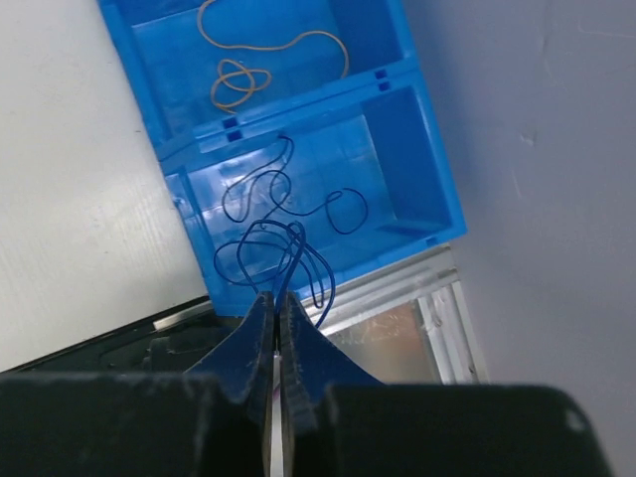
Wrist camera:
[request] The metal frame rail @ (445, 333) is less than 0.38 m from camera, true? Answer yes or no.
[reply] No.
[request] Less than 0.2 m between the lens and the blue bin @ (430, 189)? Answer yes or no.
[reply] No.
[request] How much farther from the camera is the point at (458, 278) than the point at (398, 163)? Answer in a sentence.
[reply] Behind the point at (398, 163), at a greater camera distance, sits the point at (458, 278), by 0.084 m.
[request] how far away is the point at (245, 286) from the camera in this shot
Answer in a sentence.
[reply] The estimated depth of the point at (245, 286) from the camera is 0.416 m.
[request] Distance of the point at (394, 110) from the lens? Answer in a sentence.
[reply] From where the picture was taken, the point at (394, 110) is about 0.420 m away.
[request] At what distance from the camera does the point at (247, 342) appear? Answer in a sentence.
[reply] The distance between the camera and the point at (247, 342) comes out to 0.092 m.
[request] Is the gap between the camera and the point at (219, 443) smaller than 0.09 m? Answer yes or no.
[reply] Yes.
